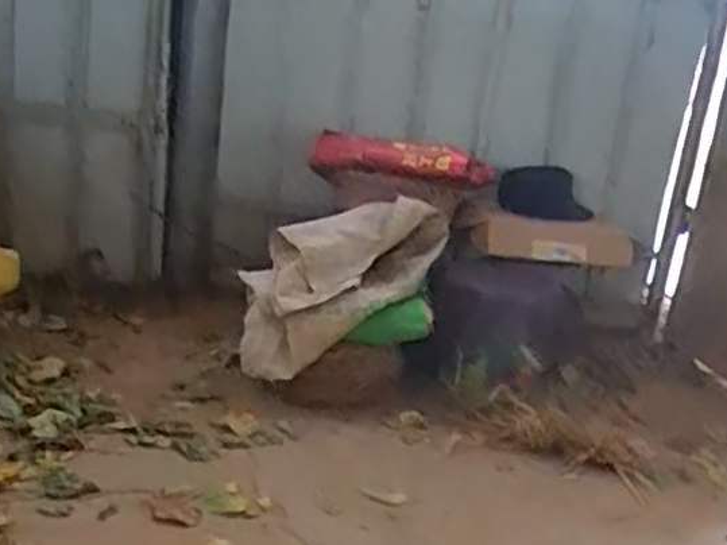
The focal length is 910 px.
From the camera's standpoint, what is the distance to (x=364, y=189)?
2.028 meters

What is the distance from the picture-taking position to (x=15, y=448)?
1.635 meters

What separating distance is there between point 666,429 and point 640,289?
433mm

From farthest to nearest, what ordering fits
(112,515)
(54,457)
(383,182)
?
(383,182) > (54,457) > (112,515)

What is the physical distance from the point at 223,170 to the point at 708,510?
1.424m

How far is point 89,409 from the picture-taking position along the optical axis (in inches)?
69.66

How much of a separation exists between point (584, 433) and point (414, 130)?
2.966ft

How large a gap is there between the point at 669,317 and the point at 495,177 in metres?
0.676

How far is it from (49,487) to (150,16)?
91.0 centimetres

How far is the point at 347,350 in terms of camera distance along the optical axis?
1870 mm

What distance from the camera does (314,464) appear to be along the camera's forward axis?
5.517 feet

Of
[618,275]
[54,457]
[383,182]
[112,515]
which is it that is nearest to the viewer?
[112,515]

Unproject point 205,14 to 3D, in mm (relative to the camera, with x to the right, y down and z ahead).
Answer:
(-321, -526, 1836)

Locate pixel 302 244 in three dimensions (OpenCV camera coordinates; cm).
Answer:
(-12.9, -5.9, 192.2)

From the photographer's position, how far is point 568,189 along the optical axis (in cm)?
224.1

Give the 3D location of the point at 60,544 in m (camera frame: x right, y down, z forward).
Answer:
(-0.461, 0.413, 1.361)

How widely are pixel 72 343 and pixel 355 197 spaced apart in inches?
31.60

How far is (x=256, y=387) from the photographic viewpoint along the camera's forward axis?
6.374 ft

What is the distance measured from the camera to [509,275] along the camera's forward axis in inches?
77.90

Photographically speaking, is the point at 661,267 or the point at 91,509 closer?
the point at 91,509

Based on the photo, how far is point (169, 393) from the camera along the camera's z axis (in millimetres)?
1917

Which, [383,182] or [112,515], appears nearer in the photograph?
[112,515]

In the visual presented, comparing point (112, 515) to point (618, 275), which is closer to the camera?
point (112, 515)
